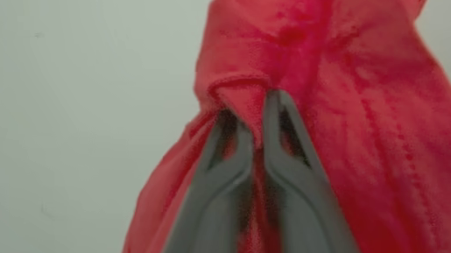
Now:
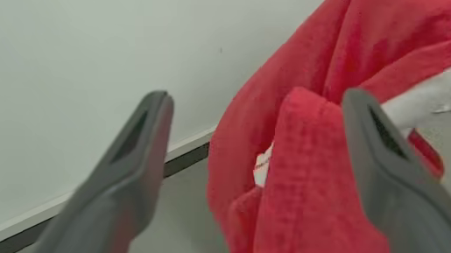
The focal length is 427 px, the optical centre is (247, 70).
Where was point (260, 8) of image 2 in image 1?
hidden
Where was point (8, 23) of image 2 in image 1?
[171, 130]
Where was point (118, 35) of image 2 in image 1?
hidden
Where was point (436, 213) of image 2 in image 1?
on the gripper
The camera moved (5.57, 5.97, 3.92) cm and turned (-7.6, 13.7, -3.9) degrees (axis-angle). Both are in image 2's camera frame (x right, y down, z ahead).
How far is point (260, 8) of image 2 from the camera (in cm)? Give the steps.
Same point in image 1: hidden, so can't triangulate
Depth by eye ~ 91.8 cm
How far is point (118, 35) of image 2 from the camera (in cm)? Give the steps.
Same point in image 1: hidden, so can't triangulate
Depth by eye ~ 71.2 cm
